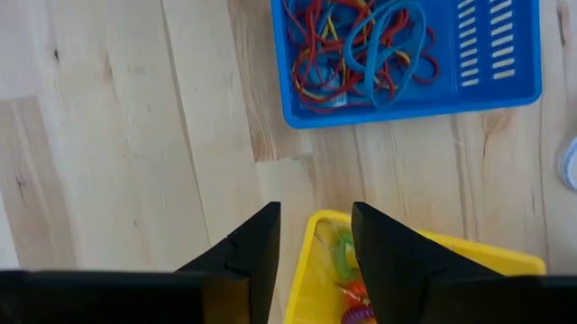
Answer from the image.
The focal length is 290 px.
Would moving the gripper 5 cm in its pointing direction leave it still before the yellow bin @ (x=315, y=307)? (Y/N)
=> Y.
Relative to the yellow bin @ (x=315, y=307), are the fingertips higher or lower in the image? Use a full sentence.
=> The fingertips are higher in the image.
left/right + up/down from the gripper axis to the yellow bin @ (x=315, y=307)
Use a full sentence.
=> In the gripper's own frame, pointing the fingers straight at the yellow bin @ (x=315, y=307) calls for a shift of 1.0 cm to the right and 12.9 cm down.
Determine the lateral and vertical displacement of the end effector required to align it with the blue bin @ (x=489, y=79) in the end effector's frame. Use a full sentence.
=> In the tool frame, pointing the fingers straight at the blue bin @ (x=489, y=79) calls for a shift of 12.5 cm to the right and 4.0 cm up.
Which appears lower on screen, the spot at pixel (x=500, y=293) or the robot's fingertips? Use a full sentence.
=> In the image, the spot at pixel (x=500, y=293) appears lower than the robot's fingertips.
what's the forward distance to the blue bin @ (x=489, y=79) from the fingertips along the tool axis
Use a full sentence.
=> In the gripper's forward direction, the gap from the tips to the blue bin @ (x=489, y=79) measures 10.9 cm.
